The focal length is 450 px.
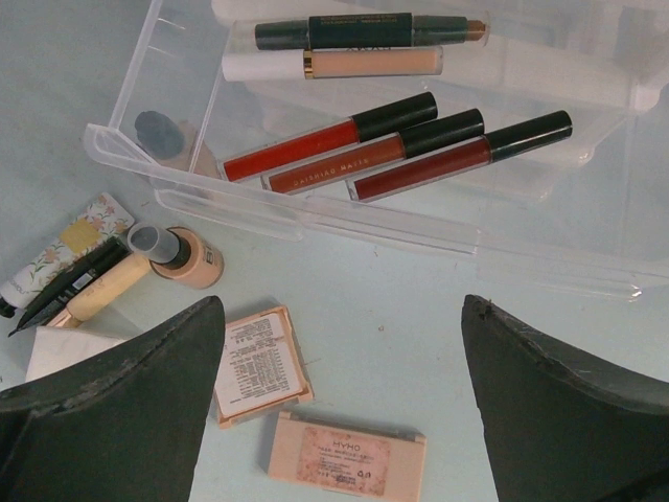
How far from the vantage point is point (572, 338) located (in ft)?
1.061

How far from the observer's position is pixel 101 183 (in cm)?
37.2

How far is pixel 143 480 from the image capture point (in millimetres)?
92

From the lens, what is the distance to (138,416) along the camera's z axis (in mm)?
89

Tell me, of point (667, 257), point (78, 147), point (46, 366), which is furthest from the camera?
point (78, 147)

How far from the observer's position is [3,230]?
1.207ft

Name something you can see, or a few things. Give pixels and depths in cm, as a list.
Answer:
- floral tube [59, 251]: 34.1 cm
- labelled palette [262, 364]: 32.2 cm
- cream tube [106, 291]: 33.6 cm
- black pencil [69, 286]: 33.8 cm
- dark green pencil [367, 28]: 21.0 cm
- white-and-beige tube [330, 65]: 21.4 cm

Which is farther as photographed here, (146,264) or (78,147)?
(78,147)

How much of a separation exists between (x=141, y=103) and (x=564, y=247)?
36.6 cm

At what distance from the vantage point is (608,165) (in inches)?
13.77

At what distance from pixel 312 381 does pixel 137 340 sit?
9.26 inches

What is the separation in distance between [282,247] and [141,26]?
0.801ft

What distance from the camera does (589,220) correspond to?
341mm

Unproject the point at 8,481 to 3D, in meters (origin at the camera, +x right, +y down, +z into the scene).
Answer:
(-0.042, 0.030, 0.059)

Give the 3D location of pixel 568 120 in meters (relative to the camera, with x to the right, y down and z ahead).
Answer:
(0.104, -0.058, 0.196)

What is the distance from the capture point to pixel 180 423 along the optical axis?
0.111 meters

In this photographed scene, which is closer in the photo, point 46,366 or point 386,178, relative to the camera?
point 386,178

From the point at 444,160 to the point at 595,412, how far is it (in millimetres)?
147
